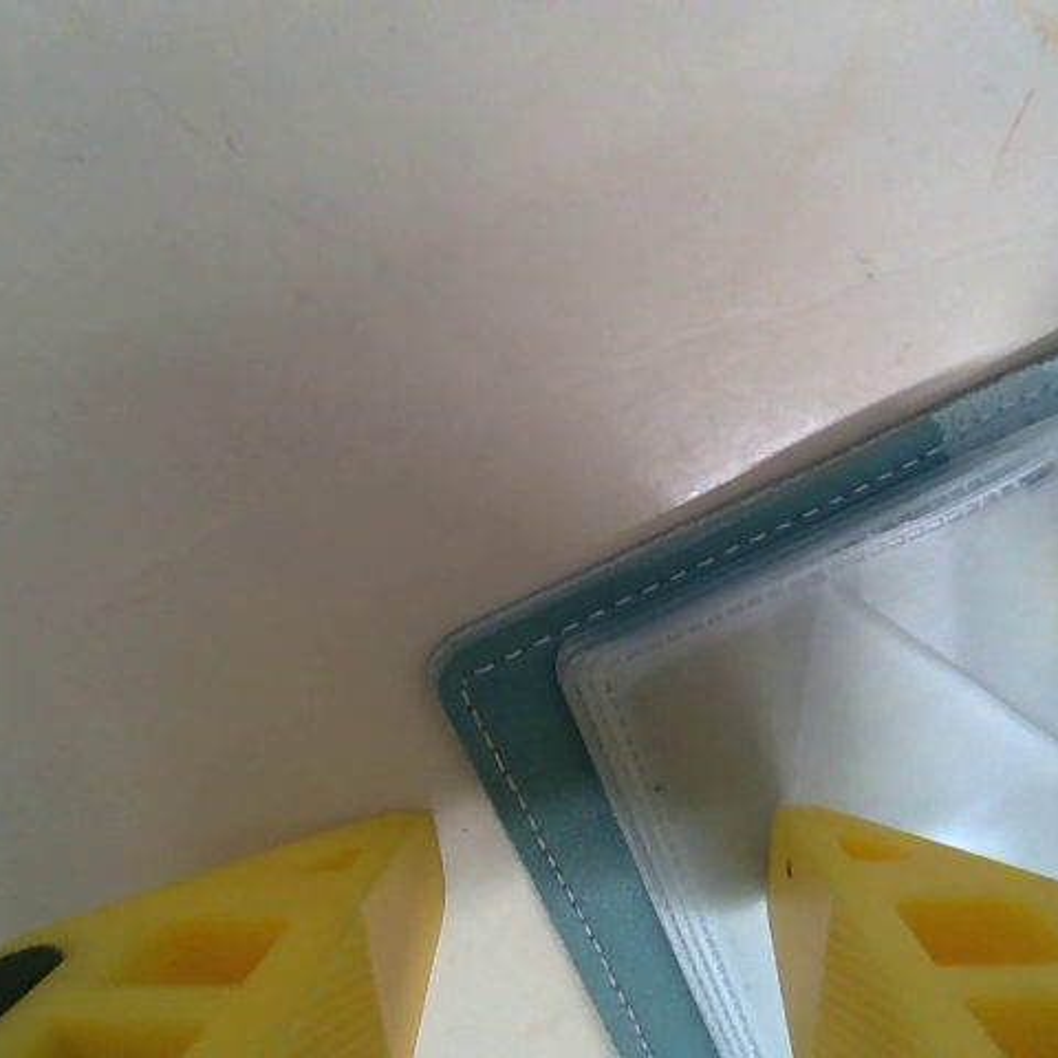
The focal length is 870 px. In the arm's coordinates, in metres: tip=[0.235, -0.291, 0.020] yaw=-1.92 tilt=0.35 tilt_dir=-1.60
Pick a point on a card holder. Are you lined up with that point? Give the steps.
Card holder: at (1015, 662)
Going straight down, the gripper lands at: (597, 850)
Gap right in the picture ≈ 0.052 m
Gap up in the picture ≈ 0.014 m
Picture right, in the arm's axes = (cos(yaw), sin(yaw)) = (cos(-1.92), sin(-1.92)) = (-0.342, -0.940)
Picture up, in the arm's axes = (-sin(yaw), cos(yaw)) = (0.940, -0.342)
Move = gap right × picture right + gap up × picture up = 0.052 × (-0.342, -0.940) + 0.014 × (0.940, -0.342) = (-0.005, -0.054) m
New position = tip + move = (0.235, -0.291) + (-0.005, -0.054) = (0.230, -0.345) m
Distance to move = √((-0.005)² + (-0.054)²) = 0.054 m
Lined up (within 0.02 m)? 0.054 ≥ 0.02, so no
